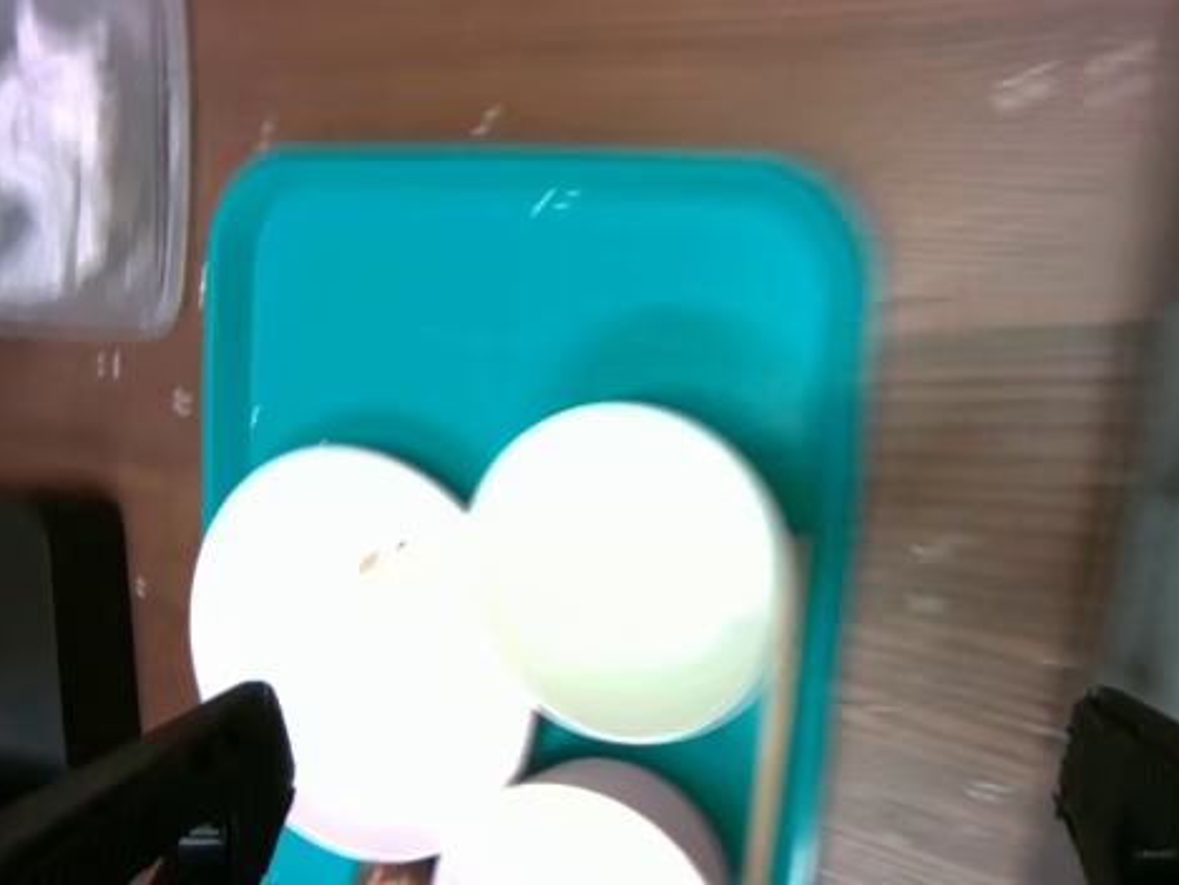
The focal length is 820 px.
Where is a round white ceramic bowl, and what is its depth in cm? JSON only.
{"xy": [634, 546], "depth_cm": 28.1}
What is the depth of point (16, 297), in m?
0.389
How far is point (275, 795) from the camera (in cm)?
9.3
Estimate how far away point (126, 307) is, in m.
0.405
